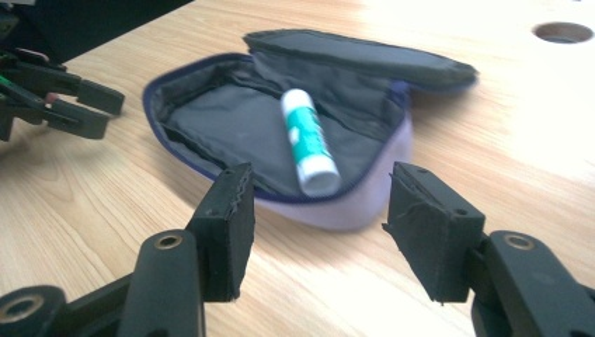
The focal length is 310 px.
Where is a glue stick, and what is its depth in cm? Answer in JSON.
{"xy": [319, 177], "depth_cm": 18.7}
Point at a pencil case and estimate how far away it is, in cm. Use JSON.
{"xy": [211, 104], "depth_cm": 29.0}
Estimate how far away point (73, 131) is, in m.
0.252
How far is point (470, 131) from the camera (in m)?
0.233
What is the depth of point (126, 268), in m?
0.195
